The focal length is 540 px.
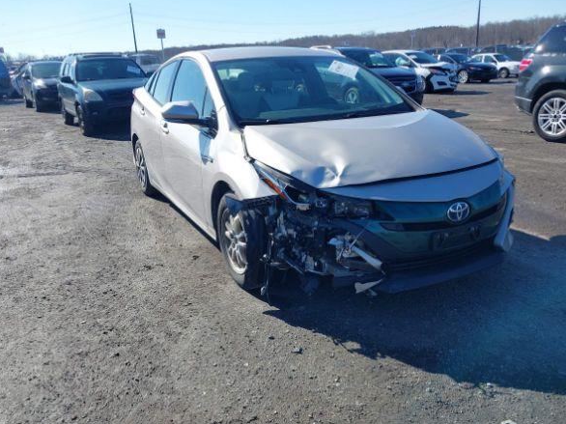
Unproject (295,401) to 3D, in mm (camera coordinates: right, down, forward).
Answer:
(66, 1040, 2952)

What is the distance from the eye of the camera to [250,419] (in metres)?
2.82

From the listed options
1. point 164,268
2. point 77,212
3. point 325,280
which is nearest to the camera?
point 325,280

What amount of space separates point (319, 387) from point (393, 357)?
0.54 metres

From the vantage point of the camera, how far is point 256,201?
3.62 meters

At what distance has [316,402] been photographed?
2.93 meters

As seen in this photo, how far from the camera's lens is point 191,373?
324 cm

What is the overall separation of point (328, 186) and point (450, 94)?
1959 cm

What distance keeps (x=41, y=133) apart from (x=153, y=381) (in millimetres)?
12022

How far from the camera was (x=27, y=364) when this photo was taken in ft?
11.2

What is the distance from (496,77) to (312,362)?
3139 centimetres

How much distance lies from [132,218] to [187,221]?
697 mm

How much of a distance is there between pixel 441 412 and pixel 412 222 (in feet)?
3.73

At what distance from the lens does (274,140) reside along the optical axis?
385 centimetres

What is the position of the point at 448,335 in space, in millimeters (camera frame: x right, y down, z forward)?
(1075, 802, 3485)

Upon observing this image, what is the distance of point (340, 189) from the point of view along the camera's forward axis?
134 inches

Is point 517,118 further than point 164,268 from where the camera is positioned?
Yes

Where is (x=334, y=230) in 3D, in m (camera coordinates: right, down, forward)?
(0.33, 0.12, 3.41)

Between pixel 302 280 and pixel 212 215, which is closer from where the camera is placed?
pixel 302 280

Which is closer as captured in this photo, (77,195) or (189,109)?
(189,109)

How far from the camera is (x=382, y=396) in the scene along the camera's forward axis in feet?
9.67

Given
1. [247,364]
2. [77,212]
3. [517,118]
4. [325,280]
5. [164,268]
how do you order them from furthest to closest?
[517,118] → [77,212] → [164,268] → [325,280] → [247,364]

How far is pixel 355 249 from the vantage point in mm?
3373
